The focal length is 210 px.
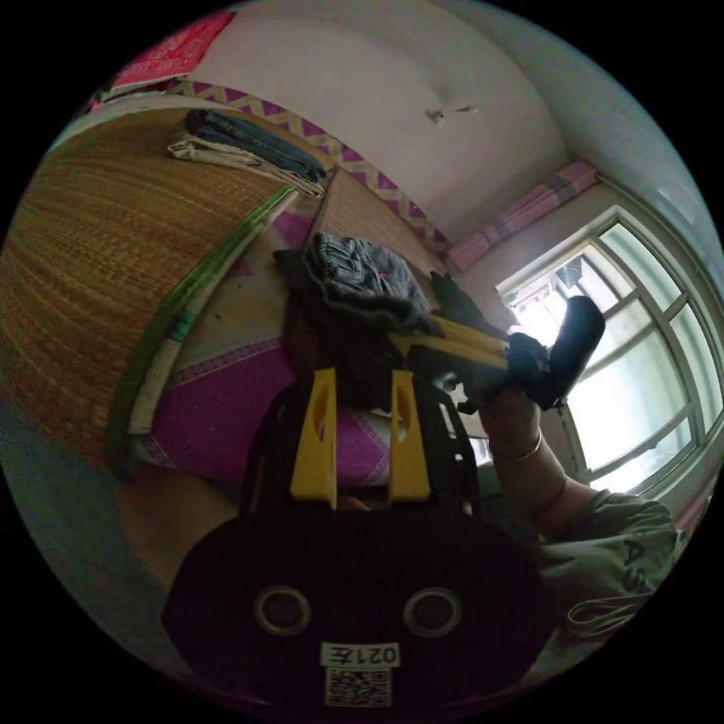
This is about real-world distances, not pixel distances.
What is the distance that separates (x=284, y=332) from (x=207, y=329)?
8.8 centimetres

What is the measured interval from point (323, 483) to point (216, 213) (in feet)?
1.148

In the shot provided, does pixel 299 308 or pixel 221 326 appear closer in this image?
pixel 221 326

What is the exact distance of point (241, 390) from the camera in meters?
0.173

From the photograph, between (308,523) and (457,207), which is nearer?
(308,523)

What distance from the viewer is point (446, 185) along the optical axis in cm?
147.1

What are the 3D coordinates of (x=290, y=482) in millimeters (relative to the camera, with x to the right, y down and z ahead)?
(-26, 38, 63)

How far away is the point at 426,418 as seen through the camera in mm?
88

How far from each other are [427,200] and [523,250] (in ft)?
3.326

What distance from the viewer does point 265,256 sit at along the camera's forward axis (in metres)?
0.275

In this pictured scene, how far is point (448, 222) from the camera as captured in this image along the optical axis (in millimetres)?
1783

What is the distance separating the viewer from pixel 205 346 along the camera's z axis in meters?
0.164

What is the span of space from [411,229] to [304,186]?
152.4 cm

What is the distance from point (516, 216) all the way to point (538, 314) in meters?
0.950

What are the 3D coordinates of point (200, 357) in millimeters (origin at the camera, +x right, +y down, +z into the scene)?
(-149, -11, 156)

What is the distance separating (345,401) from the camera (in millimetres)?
242

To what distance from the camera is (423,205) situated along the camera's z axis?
1.655 meters

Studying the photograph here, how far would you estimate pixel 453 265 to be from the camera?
76.67 inches

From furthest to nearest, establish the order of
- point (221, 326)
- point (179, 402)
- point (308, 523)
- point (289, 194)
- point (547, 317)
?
point (547, 317) > point (289, 194) > point (221, 326) > point (179, 402) > point (308, 523)

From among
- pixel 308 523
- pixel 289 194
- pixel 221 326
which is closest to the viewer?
pixel 308 523

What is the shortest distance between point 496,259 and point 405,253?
141.0 cm

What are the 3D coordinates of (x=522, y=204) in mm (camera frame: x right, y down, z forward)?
(1458, -1538, 1319)
